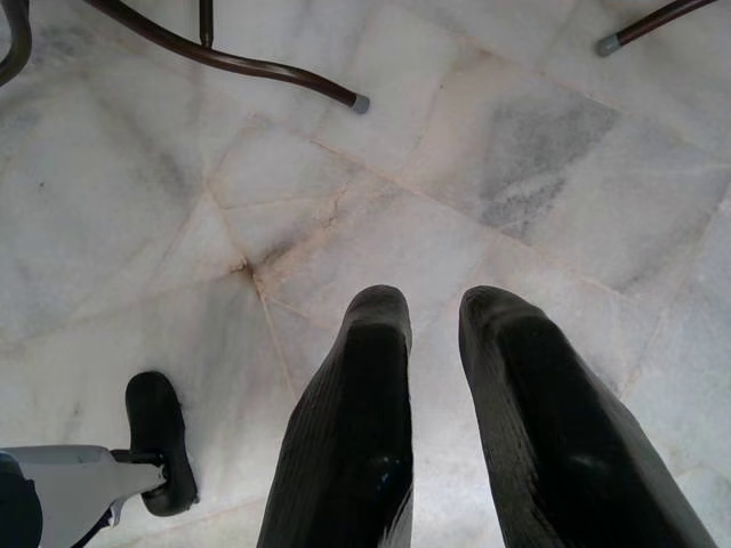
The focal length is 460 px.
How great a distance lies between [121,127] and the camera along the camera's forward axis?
2.426 feet

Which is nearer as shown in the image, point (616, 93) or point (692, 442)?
point (692, 442)

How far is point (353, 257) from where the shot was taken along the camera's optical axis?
68.4 centimetres

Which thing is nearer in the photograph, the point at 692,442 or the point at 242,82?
the point at 692,442

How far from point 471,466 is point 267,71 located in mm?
604

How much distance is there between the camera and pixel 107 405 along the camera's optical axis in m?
0.67

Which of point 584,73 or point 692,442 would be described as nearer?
point 692,442

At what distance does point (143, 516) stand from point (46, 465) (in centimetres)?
33.2

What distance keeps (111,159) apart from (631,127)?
80.9cm

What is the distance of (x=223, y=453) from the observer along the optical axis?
64.7 cm

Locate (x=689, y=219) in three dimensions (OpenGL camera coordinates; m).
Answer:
(0.472, 0.075, -0.675)

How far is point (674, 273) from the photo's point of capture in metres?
0.67

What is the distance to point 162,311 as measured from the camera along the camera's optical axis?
685 mm

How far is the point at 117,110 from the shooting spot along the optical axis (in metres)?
0.74

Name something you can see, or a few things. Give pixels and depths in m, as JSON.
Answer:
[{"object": "marble floor", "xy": [514, 136], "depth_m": 0.703}]

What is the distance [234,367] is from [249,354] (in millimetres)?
28

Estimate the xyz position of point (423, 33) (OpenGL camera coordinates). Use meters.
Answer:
(0.089, 0.379, -0.735)

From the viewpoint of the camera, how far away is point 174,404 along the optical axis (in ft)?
2.13
